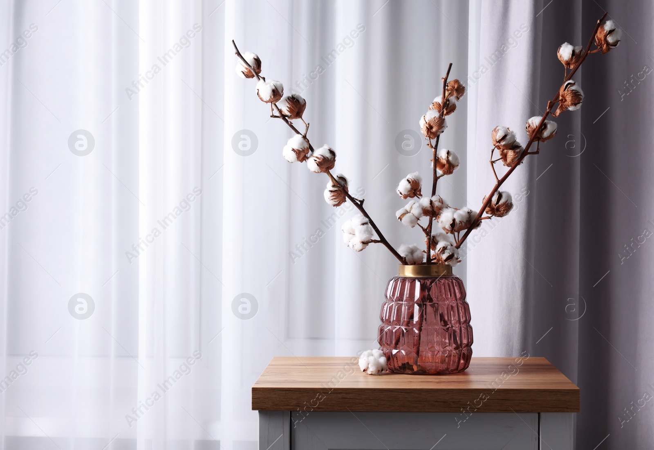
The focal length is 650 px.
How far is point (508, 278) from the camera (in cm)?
135.5
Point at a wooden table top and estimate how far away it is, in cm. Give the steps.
Pixel: (414, 390)
Opposite edges: (251, 388), (578, 390)
Size in pixels = sqrt((578 - 251)**2 + (390 - 388)**2) = 327 px
Physical size ~ 51.6 cm
Depth = focal length * physical size / size in pixels = 650 * 51.6 / 327 = 102.6 cm
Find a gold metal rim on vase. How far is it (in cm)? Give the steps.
Pixel: (424, 271)
Opposite edges: (397, 271), (451, 271)
Size in pixels = 451 - 397 = 54 px
Physical size ~ 9.1 cm
Depth = focal length * physical size / size in pixels = 650 * 9.1 / 54 = 109.5 cm
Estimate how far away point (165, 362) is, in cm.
149.2
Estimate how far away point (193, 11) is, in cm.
151.3
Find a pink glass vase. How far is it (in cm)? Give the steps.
Pixel: (426, 321)
Opposite edges: (421, 265), (430, 373)
Size in pixels = sqrt((430 - 421)**2 + (373 - 265)**2) = 108 px
Physical size ~ 18.5 cm
Depth = focal length * physical size / size in pixels = 650 * 18.5 / 108 = 111.3 cm
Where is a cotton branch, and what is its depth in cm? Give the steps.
Pixel: (530, 140)
Opposite edges: (458, 248), (607, 12)
Size in pixels = sqrt((607 - 458)**2 + (248 - 12)**2) = 279 px
Physical size ~ 47.6 cm
Depth = focal length * physical size / size in pixels = 650 * 47.6 / 279 = 110.9 cm
